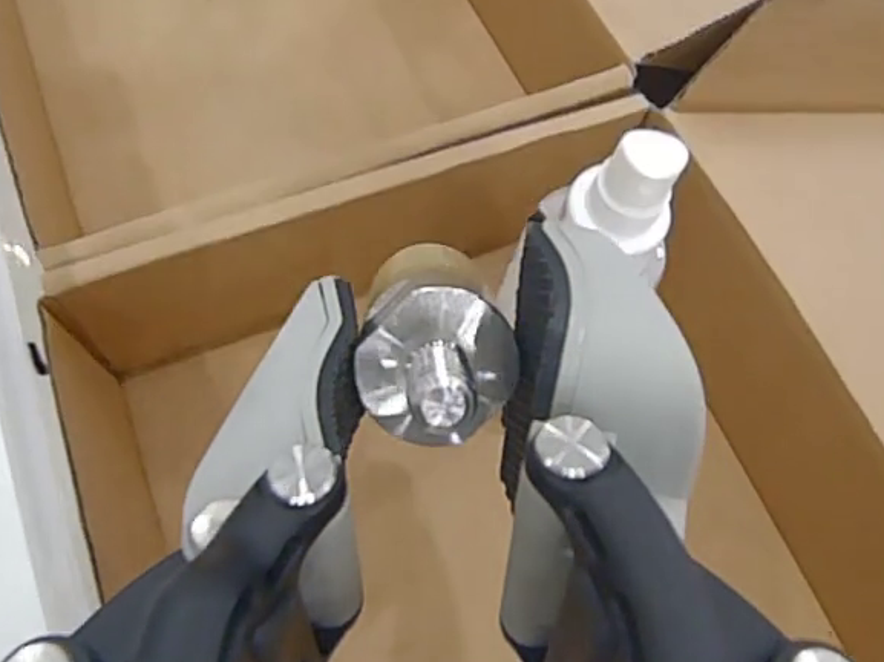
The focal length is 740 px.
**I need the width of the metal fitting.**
25 millimetres.

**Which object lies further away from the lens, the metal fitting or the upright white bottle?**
The upright white bottle.

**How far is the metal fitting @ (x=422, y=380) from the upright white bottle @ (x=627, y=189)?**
77 millimetres.

